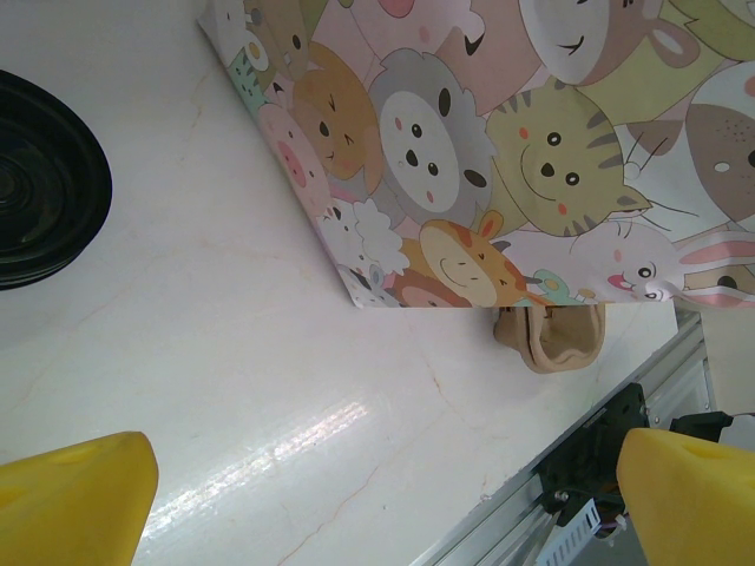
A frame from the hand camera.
(1) Gust hitting the black round lid located at x=56, y=185 on its centre-facing side: would it move left or right in the photo?
Solution: Left
(2) If I pad the canvas so the black round lid located at x=56, y=185 ends up centred, which side needs the extra padding, left or right?
Solution: Left
